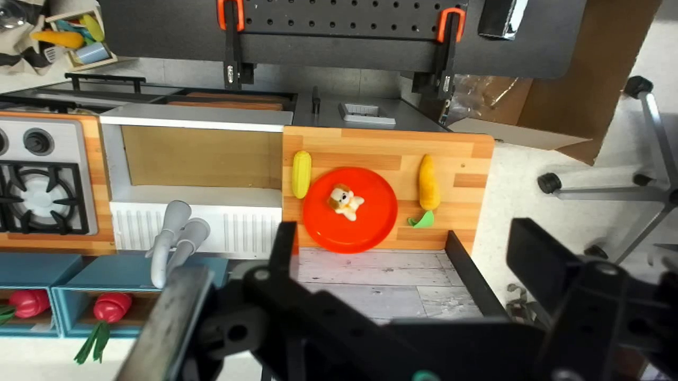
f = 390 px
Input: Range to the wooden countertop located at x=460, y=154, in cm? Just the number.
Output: 71.0
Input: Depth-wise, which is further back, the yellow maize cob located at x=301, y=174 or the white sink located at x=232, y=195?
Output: white sink
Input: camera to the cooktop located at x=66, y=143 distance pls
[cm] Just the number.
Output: 69.4
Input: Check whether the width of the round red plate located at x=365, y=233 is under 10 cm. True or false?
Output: false
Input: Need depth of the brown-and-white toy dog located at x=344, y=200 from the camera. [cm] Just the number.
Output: 68.7
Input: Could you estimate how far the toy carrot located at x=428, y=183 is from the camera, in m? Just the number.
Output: 0.695
